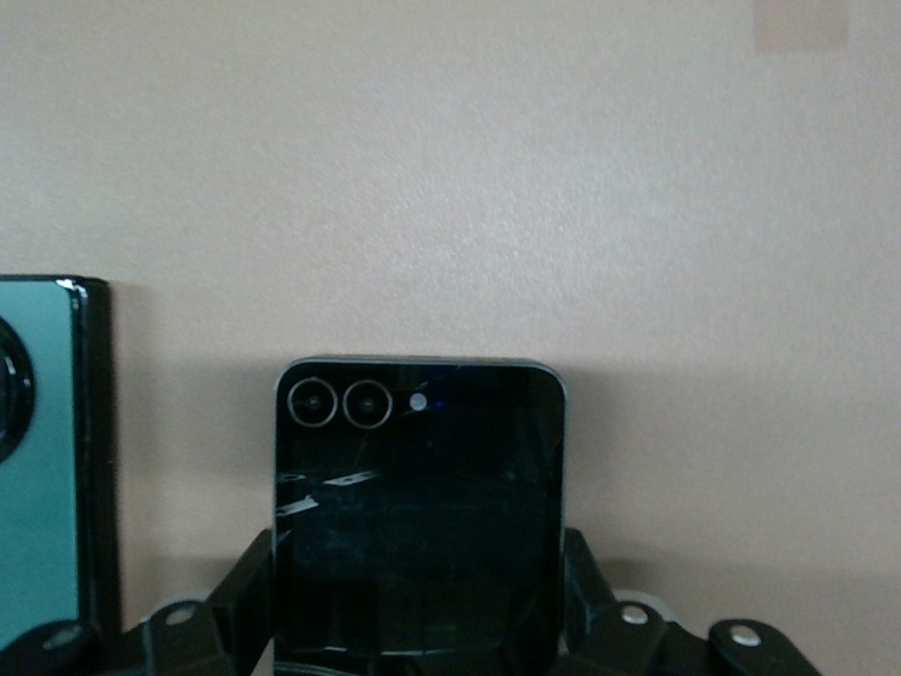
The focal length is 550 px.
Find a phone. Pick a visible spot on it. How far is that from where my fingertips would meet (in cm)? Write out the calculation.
Where the fingertips would meet: at (420, 550), depth ~ 16.4 cm
Phone: at (417, 542), depth ~ 12.9 cm
Ahead = object depth - fingertip depth = 12.9 - 16.4 = -3.5 cm
Right of the fingertips ~ 0.1 cm
Down from the fingertips ~ -1.5 cm
Total distance = sqrt(ahead**2 + right**2 + down**2) = sqrt((-3.5)**2 + 0.1**2 + (-1.5)**2) = 3.8 cm
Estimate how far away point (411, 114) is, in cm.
14.1
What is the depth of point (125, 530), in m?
0.152
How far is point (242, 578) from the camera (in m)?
0.127
